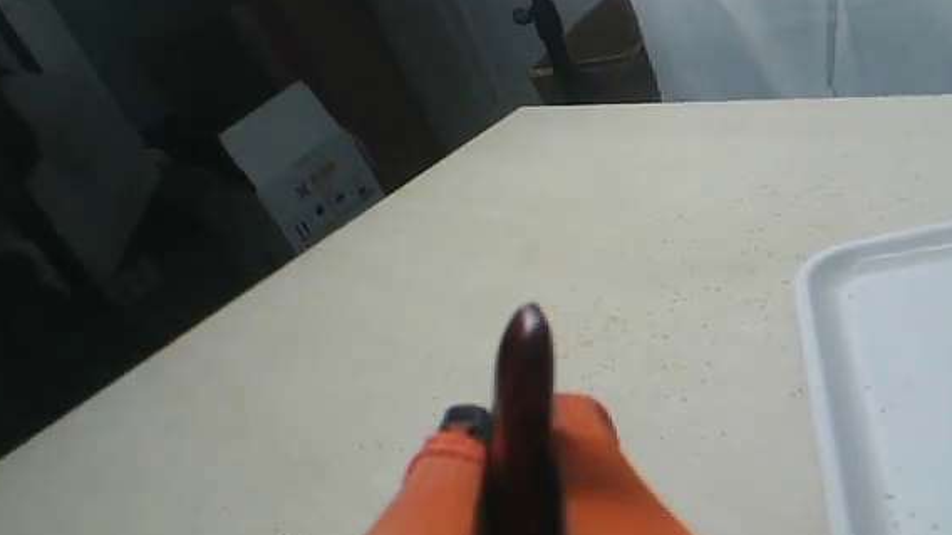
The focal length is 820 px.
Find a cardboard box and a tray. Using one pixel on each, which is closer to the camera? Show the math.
Cardboard box: pixel (309, 173), depth ≈ 145.9 cm
Tray: pixel (924, 324), depth ≈ 35.2 cm
Compare the depths: 35.2 < 145.9
Closer to the camera: tray
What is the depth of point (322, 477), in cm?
42.9
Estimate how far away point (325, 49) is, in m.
1.68
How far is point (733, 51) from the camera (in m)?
0.79
